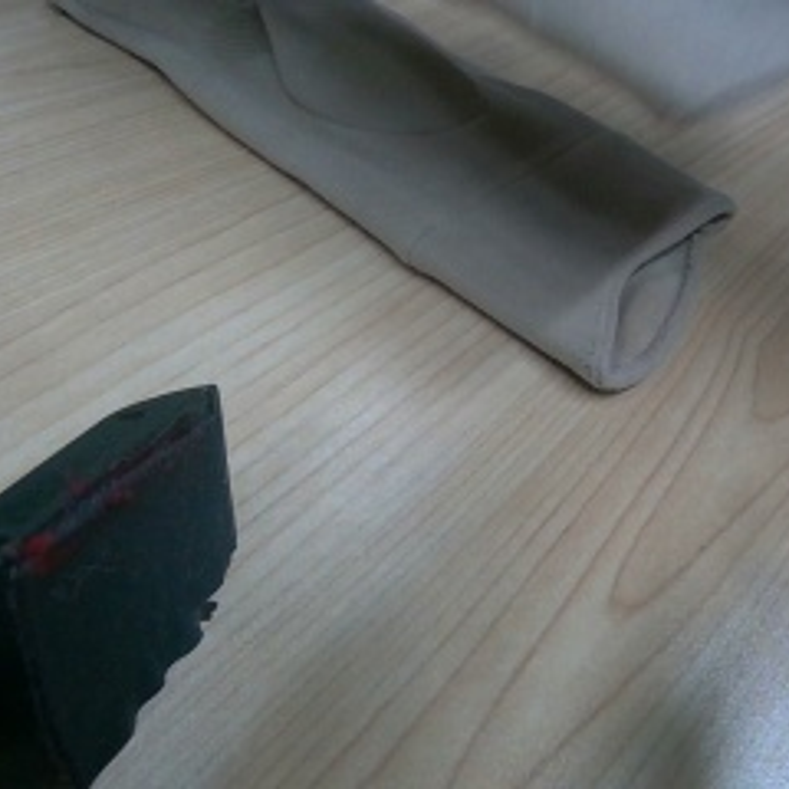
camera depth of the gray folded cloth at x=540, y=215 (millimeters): 196
